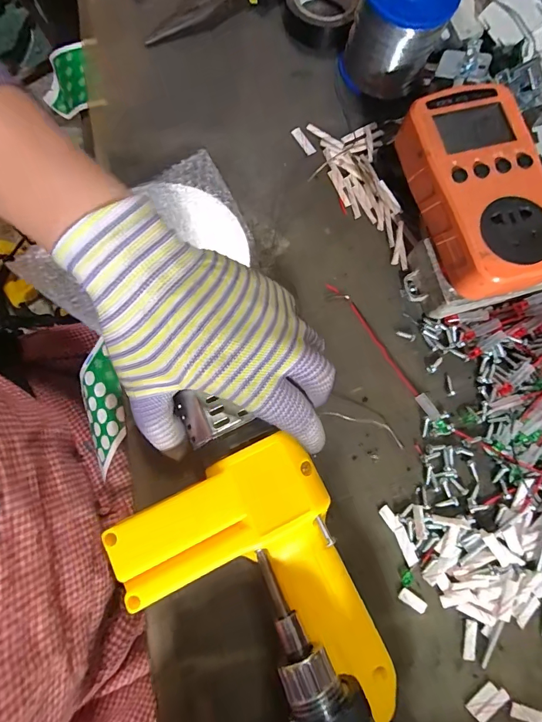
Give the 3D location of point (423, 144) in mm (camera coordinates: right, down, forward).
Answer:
(92, -132, 237)

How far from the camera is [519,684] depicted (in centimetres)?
25.4

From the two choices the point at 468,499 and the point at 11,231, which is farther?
the point at 11,231

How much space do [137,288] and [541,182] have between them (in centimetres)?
23.9

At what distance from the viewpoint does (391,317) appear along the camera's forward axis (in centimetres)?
28.5

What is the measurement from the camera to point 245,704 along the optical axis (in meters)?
0.237

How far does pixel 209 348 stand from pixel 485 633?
0.246 m

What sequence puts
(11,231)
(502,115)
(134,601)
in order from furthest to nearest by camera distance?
(11,231)
(502,115)
(134,601)

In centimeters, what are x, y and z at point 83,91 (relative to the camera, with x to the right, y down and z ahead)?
(-15.0, -21.6, 29.9)

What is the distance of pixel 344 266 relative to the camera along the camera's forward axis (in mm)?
290

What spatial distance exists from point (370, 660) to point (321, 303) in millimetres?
210

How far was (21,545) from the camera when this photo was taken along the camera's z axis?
19.3 centimetres

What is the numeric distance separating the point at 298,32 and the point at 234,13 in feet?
0.183

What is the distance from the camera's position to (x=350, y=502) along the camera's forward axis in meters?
0.262

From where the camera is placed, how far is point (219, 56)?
315 millimetres

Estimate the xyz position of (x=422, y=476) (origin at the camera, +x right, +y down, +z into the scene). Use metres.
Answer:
(0.101, 0.076, 0.270)

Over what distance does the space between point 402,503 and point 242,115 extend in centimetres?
30.8

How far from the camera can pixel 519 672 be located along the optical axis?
0.255 meters

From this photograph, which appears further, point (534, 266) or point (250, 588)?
point (250, 588)

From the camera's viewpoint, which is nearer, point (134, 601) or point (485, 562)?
point (134, 601)

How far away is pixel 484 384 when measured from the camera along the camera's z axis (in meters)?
0.278

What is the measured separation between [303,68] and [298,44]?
2.2cm

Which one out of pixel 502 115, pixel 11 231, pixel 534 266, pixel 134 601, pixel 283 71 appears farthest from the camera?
pixel 11 231
